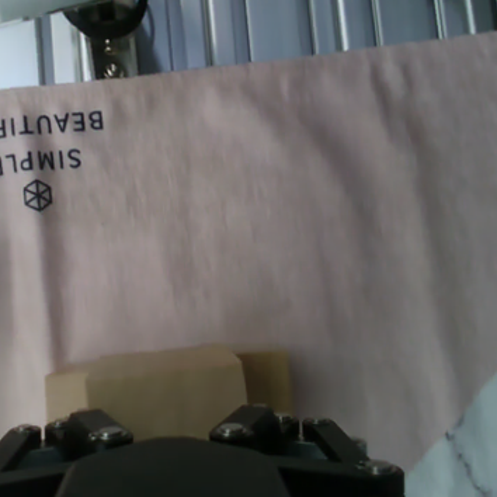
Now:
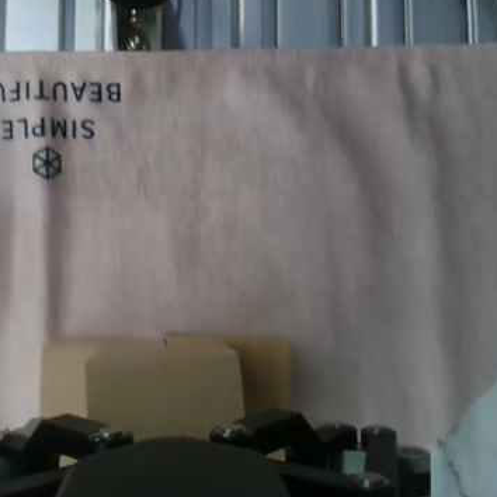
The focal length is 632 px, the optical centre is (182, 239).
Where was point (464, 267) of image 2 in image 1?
[454, 259]
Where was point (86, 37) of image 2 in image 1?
[65, 69]
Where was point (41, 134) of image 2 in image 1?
[29, 167]
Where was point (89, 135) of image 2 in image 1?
[76, 164]
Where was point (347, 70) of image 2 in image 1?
[321, 78]
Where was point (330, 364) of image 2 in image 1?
[331, 366]
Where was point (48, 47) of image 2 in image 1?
[29, 82]
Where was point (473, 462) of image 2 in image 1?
[482, 451]
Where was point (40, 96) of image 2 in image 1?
[25, 130]
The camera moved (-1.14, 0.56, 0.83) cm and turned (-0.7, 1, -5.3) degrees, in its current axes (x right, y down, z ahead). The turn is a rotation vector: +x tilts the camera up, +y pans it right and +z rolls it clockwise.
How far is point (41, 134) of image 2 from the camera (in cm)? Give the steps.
In image 1: (29, 167)
Lens distortion: small
Corrected for the turn = (29, 167) rotated by (0.7, -1, 5.3) degrees = (25, 144)
Parallax in x = 25 - 41 = -16 px
Pixels from centre = 25 - 182 = -157 px
Depth = (focal length × move right - pixels from centre × move ahead) / parallax = (632 × (-1.14) - (-157) × 0.83) / (-16) = (-720.48 - (-130.31)) / (-16) = -590.17 / (-16) = 36.9 cm
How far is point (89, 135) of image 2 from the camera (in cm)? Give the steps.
In image 1: (76, 164)
Lens distortion: small
Corrected for the turn = (76, 164) rotated by (0.7, -1, 5.3) degrees = (72, 146)
Parallax in x = 72 - 89 = -17 px
Pixels from centre = 72 - 182 = -110 px
Depth = (focal length × move right - pixels from centre × move ahead) / parallax = (632 × (-1.14) - (-110) × 0.83) / (-17) = (-720.48 - (-91.3)) / (-17) = -629.18 / (-17) = 37.0 cm
